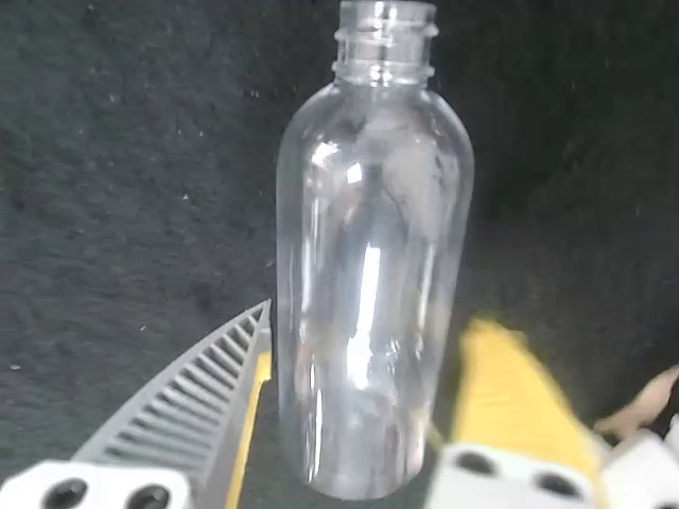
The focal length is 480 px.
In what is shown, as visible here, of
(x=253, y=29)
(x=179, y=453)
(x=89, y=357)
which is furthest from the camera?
(x=89, y=357)

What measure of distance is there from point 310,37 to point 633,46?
0.084m

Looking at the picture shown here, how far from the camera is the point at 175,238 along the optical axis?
0.145 metres

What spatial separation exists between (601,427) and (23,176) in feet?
0.699

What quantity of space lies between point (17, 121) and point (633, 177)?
0.173m

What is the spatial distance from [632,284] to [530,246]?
0.125ft

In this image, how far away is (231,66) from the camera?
0.125 meters

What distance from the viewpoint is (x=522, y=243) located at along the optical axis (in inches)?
5.85

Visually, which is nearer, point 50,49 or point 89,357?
point 50,49

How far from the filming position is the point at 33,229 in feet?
0.469

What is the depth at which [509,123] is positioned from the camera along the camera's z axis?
5.23 inches

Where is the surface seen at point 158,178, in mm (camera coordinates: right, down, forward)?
(-48, -20, 137)

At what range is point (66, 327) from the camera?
0.158 m

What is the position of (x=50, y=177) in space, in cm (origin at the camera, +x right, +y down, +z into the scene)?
(-7.8, -2.0, 13.6)

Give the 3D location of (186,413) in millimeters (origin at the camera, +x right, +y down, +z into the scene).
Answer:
(-27, 31, 92)

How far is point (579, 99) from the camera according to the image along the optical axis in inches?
5.14

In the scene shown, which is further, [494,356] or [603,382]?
[603,382]

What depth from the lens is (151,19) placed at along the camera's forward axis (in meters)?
0.120

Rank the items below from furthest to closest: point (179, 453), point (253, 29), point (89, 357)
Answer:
point (89, 357) > point (253, 29) > point (179, 453)

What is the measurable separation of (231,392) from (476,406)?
0.160 feet

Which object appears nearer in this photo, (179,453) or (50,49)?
(179,453)

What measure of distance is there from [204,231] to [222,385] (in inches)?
2.26

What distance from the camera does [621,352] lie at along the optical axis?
0.549ft
